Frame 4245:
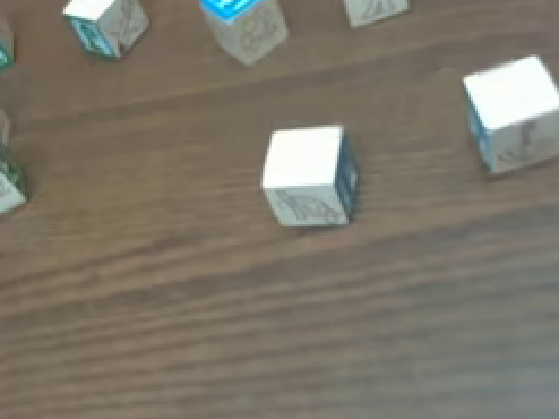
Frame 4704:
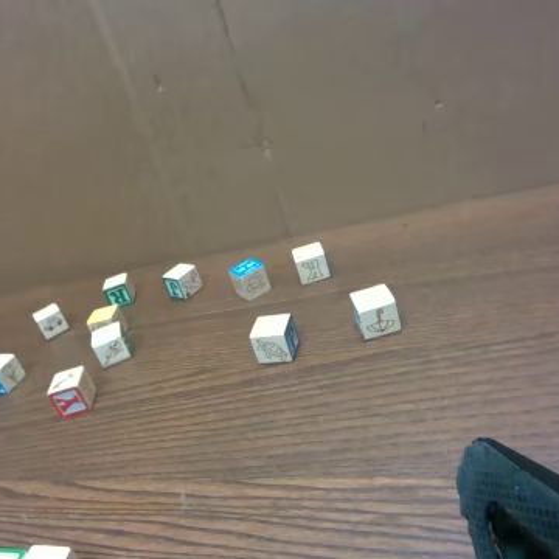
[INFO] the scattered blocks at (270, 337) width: 0.038 meters
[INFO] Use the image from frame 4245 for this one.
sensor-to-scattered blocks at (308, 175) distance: 0.289 meters
